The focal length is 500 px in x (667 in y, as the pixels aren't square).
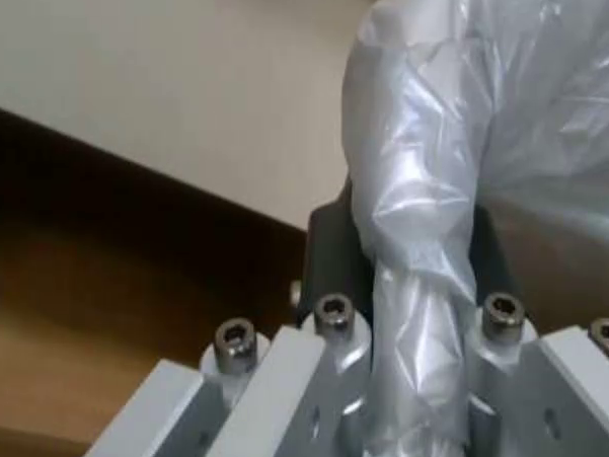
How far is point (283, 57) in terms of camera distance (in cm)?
28.2

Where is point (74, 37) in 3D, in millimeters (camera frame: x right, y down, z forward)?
(-120, -75, 266)

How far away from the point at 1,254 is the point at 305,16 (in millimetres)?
393

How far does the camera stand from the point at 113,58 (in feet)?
0.89

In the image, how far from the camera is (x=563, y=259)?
168 mm

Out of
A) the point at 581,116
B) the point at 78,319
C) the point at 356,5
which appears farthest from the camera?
the point at 78,319

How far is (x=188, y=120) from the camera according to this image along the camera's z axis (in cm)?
29.3

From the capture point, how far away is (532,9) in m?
0.13

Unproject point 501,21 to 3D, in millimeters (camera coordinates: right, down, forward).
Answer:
(53, -42, 128)

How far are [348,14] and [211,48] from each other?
0.08 m

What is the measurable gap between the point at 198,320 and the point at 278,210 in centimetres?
26.8

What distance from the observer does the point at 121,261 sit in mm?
569

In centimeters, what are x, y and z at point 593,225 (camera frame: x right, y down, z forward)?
(9.5, -0.1, 15.6)

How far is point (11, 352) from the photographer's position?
0.46 metres

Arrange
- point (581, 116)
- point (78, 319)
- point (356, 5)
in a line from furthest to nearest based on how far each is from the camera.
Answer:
point (78, 319) → point (356, 5) → point (581, 116)

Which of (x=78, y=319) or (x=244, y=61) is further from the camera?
(x=78, y=319)

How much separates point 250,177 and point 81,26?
0.365 ft

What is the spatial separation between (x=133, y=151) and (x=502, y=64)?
22.6 cm

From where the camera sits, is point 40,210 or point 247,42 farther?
point 40,210

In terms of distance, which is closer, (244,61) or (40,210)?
(244,61)

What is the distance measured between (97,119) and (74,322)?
0.26 m

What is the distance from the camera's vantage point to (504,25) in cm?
12.9

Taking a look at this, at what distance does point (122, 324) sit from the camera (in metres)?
0.52
